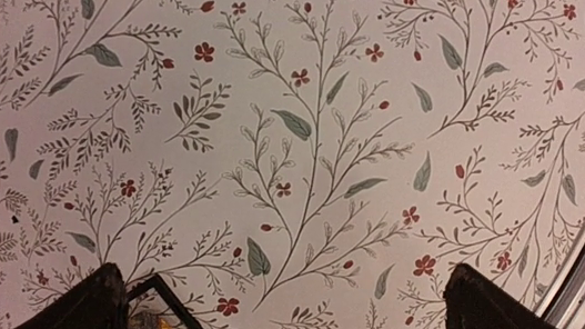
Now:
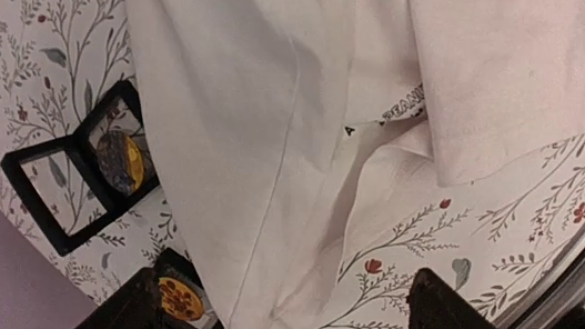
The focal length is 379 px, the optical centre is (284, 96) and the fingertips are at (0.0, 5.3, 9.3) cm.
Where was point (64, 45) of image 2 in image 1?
[94, 234]
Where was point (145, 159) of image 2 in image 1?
out of view
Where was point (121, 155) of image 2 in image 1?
out of view
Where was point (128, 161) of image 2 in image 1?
out of view
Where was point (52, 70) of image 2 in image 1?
[80, 252]
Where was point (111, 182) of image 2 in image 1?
out of view
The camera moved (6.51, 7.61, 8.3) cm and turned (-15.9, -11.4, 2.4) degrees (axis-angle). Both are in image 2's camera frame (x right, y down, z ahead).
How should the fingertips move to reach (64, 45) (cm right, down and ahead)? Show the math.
Same point in image 1: (94, 234)
Lens distortion: noticeable, but triangulation still works here
With the camera's turn undone = (94, 234) rotated by (15.9, 11.4, -2.4) degrees = (192, 123)
Parallax in x = 192 - 64 = 128 px
Pixels from centre = 192 - 284 = -92 px
Depth = (focal length * move right - pixels from centre * move ahead) / parallax = (379 * 6.51 - (-92) * 8.3) / 128 = (2467.29 - (-763.6)) / 128 = 3230.89 / 128 = 25.2 cm
Right of the camera ~ -16.6 cm
Down from the camera ~ -3.9 cm
Offset = (right, down, depth) - fingertips = (-16.6, -3.9, 25.2) - (0.0, 5.3, 9.3) = (-16.6, -9.2, 15.9) cm
Between the fingers? no
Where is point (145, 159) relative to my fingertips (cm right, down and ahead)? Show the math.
Same point in image 1: out of view, so can't triangulate
Depth by eye ~ 23.5 cm
Right of the camera ~ -9.1 cm
Down from the camera ~ 4.1 cm
Offset = (right, down, depth) - fingertips = (-9.1, 4.1, 23.5) - (0.0, 5.3, 9.3) = (-9.1, -1.2, 14.2) cm
Between the fingers? no
